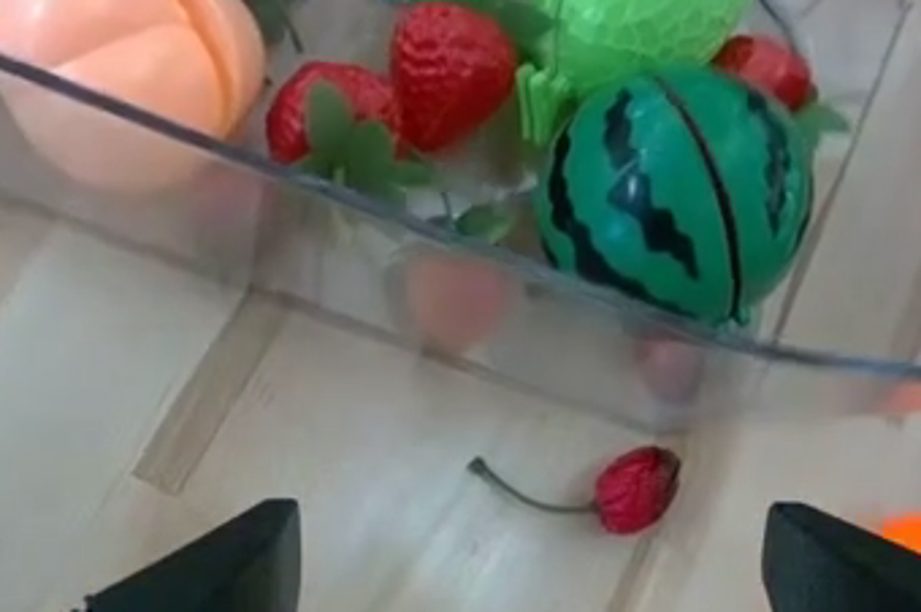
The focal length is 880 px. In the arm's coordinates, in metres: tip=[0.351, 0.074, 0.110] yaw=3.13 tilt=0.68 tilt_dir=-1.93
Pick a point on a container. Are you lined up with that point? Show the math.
Container: pixel (396, 296)
Going straight down, the gripper lands at: (386, 589)
Gap right in the image: about 0.000 m
Gap up in the image: about 0.071 m
Image right, in the arm's axes = (cos(yaw), sin(yaw)) = (cos(3.13), sin(3.13)) = (-1.000, 0.012)
Image up, in the arm's axes = (-sin(yaw), cos(yaw)) = (-0.012, -1.000)
Move = gap right * image right + gap up * image up = 0.000 * (-1.000, 0.012) + 0.071 * (-0.012, -1.000) = (-0.001, -0.071) m
Goal = tip + move = (0.351, 0.074) + (-0.001, -0.071) = (0.350, 0.003) m
Distance to move = sqrt((-0.001)^2 + (-0.071)^2) = 0.071 m
Lined up (within 0.02 m)? 0.071 >= 0.02, so no
